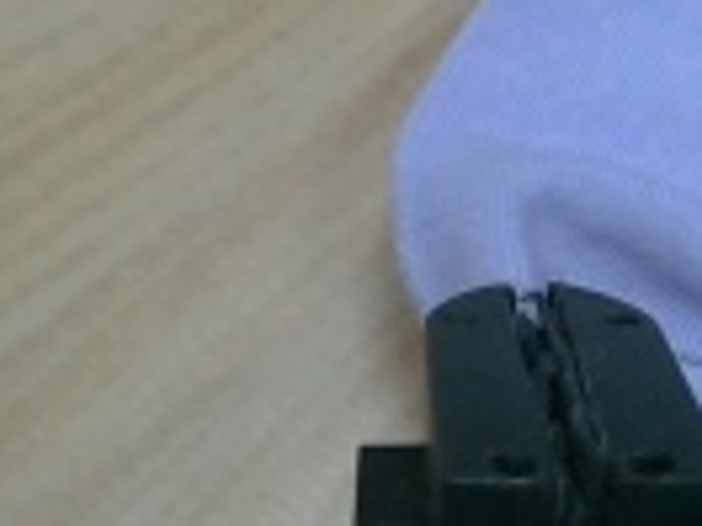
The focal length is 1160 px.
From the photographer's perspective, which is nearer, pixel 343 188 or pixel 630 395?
pixel 630 395

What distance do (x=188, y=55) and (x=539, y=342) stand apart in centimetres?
7.1

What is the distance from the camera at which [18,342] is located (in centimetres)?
12.9

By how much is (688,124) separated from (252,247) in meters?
0.051

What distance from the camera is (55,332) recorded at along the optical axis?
0.129 metres

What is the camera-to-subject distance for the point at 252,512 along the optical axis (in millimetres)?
120

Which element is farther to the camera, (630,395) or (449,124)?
(449,124)

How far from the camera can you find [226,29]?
0.150 meters

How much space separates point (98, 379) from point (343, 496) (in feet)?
0.098

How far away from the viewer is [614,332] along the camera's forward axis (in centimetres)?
9.1

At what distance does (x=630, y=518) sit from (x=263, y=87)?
8.7 centimetres

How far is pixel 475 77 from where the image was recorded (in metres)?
0.129

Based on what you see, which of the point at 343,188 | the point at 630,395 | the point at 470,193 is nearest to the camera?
the point at 630,395

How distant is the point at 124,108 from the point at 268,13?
23 millimetres

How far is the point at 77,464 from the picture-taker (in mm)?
122

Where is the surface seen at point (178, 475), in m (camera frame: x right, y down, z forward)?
(-0.018, 0.022, 0.122)

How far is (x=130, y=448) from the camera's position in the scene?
0.123 metres

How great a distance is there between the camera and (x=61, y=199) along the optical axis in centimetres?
13.7

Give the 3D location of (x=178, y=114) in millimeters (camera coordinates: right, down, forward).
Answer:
(-21, -18, 143)

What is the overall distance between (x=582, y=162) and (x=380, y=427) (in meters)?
0.035

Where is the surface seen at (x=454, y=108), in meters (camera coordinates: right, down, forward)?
(0.012, -0.017, 0.127)

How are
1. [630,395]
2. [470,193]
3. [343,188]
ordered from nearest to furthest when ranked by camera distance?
1. [630,395]
2. [470,193]
3. [343,188]
